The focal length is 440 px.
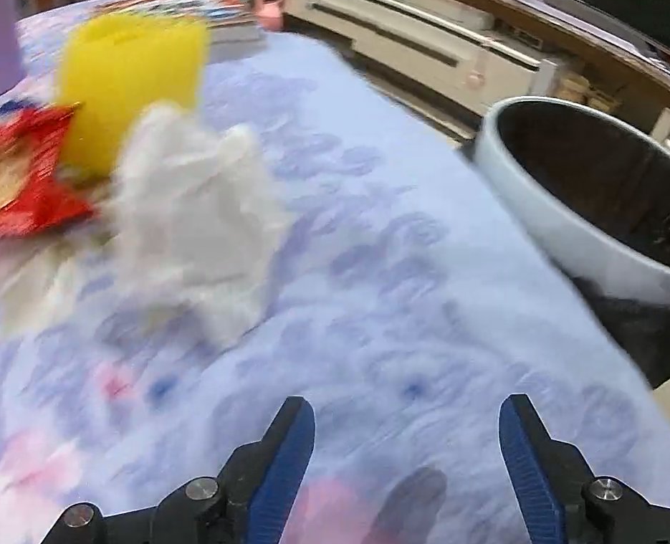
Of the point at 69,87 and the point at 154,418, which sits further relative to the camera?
the point at 69,87

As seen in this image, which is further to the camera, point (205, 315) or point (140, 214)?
point (205, 315)

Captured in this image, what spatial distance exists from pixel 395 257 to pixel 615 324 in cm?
11.6

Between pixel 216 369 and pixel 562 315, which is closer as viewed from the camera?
pixel 216 369

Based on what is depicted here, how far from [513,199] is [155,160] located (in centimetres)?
17.2

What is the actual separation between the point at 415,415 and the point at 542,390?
0.173 ft

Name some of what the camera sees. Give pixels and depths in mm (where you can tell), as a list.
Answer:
- bench [395,281]: 186 mm
- bright yellow ribbed plastic cup [133,84]: 182 mm
- glossy red snack wrapper [12,179]
- crumpled white tissue [195,222]: 144 mm

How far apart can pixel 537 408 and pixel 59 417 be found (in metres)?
0.178

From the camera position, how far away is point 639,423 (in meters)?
0.144

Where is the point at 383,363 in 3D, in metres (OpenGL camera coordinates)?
(0.017, -0.034, -0.160)

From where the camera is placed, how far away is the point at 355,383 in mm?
154

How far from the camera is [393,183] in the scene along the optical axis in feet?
0.735

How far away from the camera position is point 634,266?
0.178 m

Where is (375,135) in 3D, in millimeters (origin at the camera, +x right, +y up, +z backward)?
(22, 82, -256)

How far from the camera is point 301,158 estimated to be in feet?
0.769

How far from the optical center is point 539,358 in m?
0.163

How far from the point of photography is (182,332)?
161 millimetres

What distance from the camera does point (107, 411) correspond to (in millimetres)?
136
